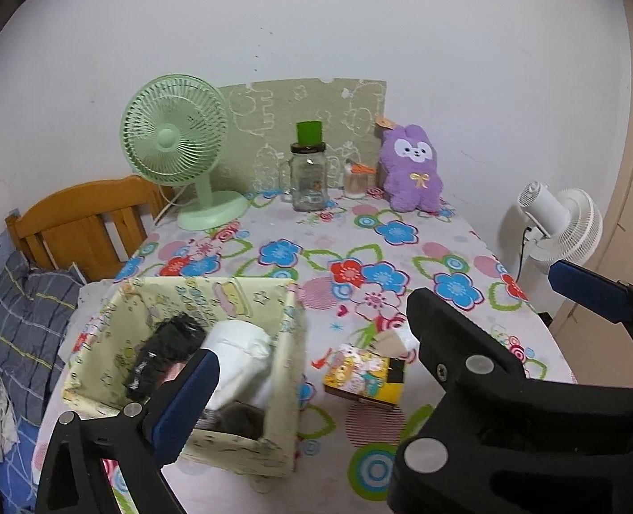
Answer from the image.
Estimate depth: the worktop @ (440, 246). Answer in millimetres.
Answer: 463 mm.
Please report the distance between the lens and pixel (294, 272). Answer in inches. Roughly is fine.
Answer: 16 in.
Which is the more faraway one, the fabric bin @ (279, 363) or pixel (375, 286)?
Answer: Pixel (375, 286).
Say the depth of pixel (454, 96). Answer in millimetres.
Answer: 556 mm.
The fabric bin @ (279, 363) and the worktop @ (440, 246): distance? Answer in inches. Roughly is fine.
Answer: 15 in.
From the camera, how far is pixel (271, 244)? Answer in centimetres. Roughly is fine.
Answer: 49 cm.
